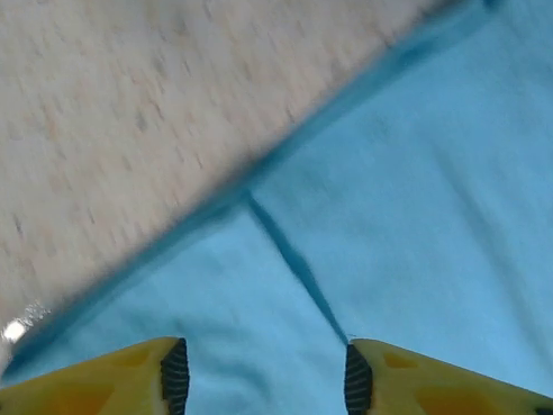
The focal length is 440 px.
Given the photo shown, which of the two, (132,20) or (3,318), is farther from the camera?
(3,318)

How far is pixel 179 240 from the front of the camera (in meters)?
0.160

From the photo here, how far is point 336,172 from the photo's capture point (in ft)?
0.550

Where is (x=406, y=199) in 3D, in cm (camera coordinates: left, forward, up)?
(-5.3, 18.1, 0.3)

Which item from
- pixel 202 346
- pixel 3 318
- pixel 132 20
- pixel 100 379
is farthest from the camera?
pixel 202 346

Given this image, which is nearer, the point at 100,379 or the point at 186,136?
the point at 100,379

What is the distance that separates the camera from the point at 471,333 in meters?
0.219

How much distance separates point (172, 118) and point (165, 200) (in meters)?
0.029

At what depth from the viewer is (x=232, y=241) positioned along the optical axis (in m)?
0.165

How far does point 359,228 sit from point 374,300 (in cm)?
3.7

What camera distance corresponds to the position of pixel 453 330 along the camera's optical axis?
0.705 ft

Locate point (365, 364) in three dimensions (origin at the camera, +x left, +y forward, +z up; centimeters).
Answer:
(-1.6, 7.8, -2.8)

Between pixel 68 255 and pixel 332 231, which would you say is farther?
pixel 332 231

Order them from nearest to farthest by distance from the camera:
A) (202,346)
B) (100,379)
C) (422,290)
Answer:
(100,379)
(202,346)
(422,290)

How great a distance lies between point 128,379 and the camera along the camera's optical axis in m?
0.070

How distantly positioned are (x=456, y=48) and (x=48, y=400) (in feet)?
0.549

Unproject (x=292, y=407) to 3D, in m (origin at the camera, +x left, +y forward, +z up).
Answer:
(-0.007, 0.204, -0.093)

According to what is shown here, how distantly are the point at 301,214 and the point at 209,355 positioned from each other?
0.071 m

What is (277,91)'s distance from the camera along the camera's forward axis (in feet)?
0.493

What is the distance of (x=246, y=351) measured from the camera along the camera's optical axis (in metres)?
0.185

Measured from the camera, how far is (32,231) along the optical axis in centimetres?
14.5

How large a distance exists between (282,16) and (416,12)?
4.9cm
